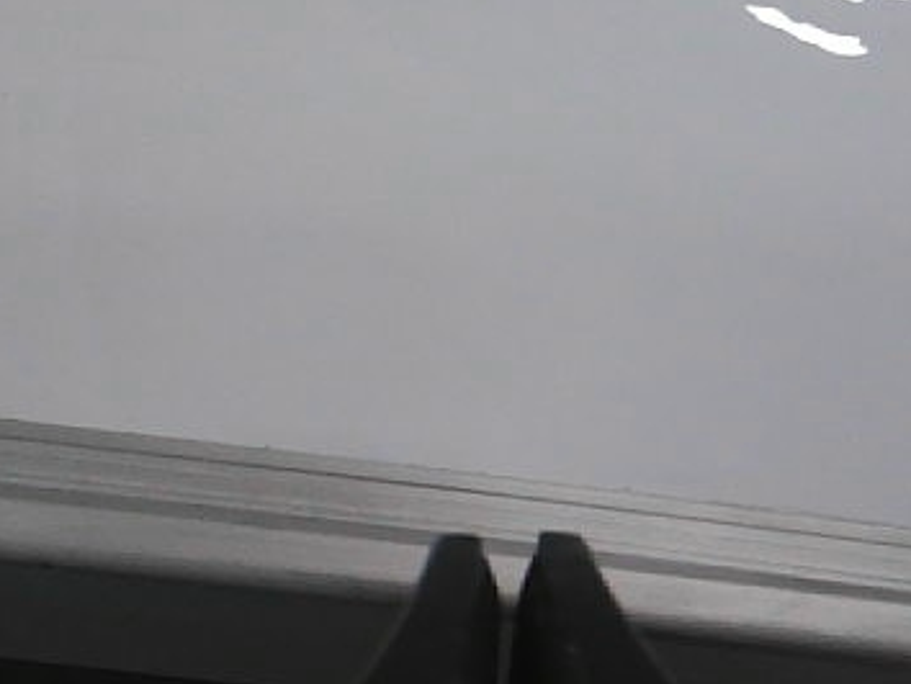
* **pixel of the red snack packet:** Red snack packet not visible
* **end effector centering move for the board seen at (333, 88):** Left 3 centimetres and up 3 centimetres
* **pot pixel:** Not in this picture
